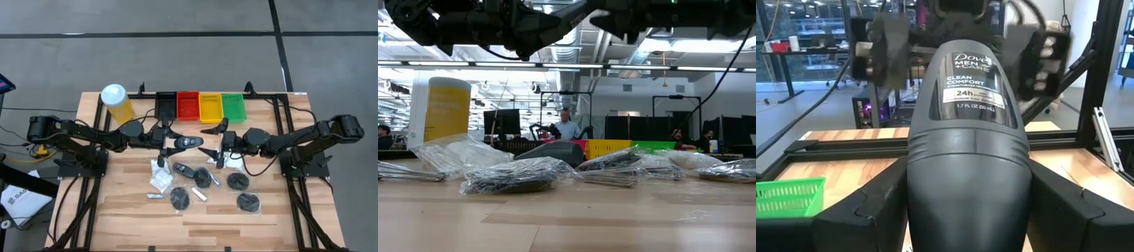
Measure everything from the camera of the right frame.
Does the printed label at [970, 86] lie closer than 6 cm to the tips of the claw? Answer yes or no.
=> yes
